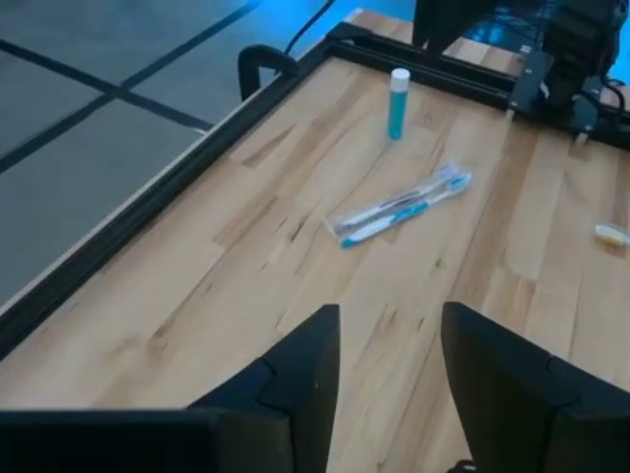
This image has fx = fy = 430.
- In the actual world, the spot at [192, 78] is how far from the spot at [379, 431]?
- ~222.2 cm
- How far off is the spot at [579, 80] from whoever took this picture?
- ~54.4 cm
- How far away does the spot at [537, 292] sit from the point where this was shot?
- ~41.9 cm
- How far does the spot at [332, 58] lie from the point of view of this shot?
- ~71.0 cm
- Find the distance between the spot at [192, 78] and the camera.
- ~222.7 cm
- The spot at [356, 287] vs the spot at [502, 151], which is nearer the lens?
- The spot at [356, 287]
